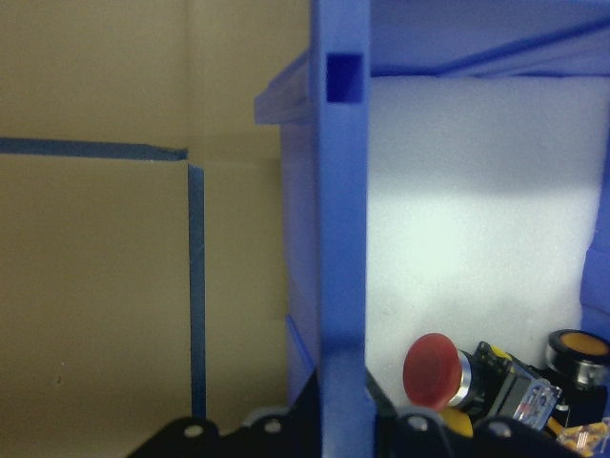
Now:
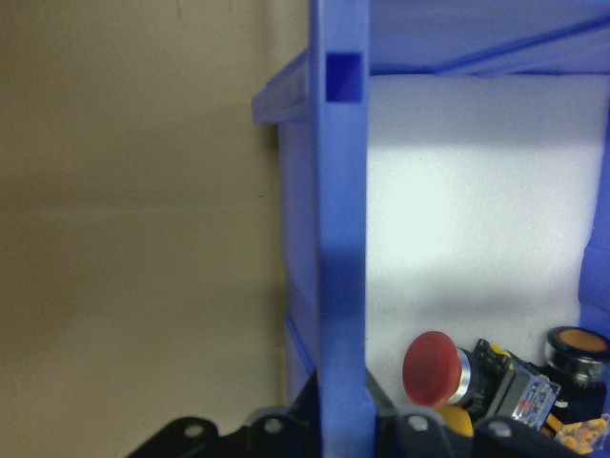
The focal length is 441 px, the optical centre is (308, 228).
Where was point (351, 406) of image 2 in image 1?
moved
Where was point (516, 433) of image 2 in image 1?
on the gripper
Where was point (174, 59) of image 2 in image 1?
out of view
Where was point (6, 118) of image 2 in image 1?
out of view
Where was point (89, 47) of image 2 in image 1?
out of view
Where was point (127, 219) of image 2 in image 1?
out of view
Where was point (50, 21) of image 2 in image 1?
out of view
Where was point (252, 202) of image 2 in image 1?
out of view
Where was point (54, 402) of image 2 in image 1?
out of view
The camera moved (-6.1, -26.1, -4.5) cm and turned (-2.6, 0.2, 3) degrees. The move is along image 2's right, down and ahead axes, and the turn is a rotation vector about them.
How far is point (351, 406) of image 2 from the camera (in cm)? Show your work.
In image 1: it moved, so can't triangulate
Depth ≈ 10.6 cm
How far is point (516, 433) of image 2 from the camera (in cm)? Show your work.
In image 1: it moves with the camera, so can't triangulate
Depth ≈ 10.7 cm
